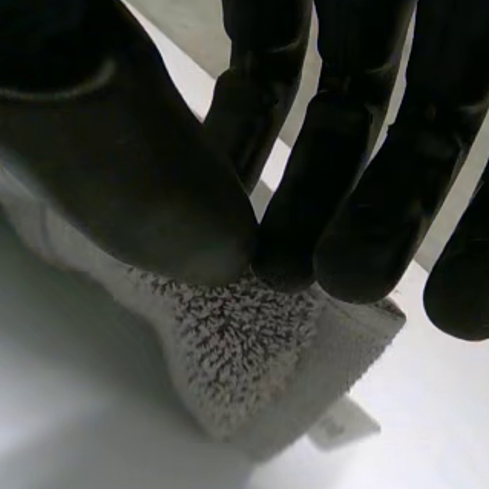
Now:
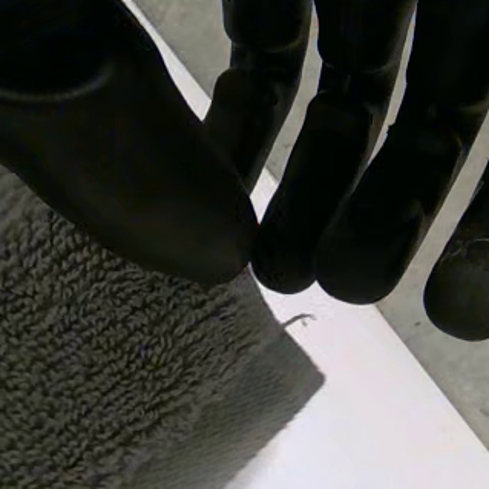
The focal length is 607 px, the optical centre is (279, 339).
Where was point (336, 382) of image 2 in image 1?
[486, 396]
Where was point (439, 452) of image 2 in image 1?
out of view
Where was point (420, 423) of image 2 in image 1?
out of view
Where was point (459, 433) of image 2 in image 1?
out of view
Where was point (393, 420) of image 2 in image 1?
out of view
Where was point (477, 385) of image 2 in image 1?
out of view
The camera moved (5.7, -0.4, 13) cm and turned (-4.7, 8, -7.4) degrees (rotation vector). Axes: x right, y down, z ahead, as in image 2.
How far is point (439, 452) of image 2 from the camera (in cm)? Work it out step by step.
Same point in image 1: out of view, so can't triangulate
Depth by eye ≈ 43.2 cm
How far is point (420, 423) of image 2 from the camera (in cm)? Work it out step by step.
Same point in image 1: out of view, so can't triangulate
Depth by eye ≈ 43.9 cm
